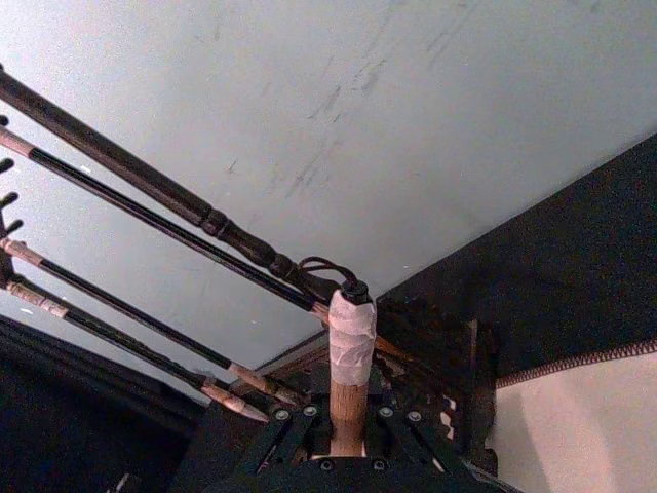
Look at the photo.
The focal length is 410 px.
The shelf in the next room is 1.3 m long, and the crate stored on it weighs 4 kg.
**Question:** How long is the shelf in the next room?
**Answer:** The shelf in the next room is 1.3 m long.

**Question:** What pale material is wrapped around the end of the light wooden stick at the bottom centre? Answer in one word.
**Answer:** Tape

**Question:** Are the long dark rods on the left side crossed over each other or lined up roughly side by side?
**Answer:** They are lined up roughly side by side.

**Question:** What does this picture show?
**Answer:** It shows a close view from a gripper of several long, thin, dark rods with pale ends beside a scuffed, light grey surface, with a wooden stick in front.

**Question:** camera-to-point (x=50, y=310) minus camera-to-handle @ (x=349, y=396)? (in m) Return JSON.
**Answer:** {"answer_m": 0.203}

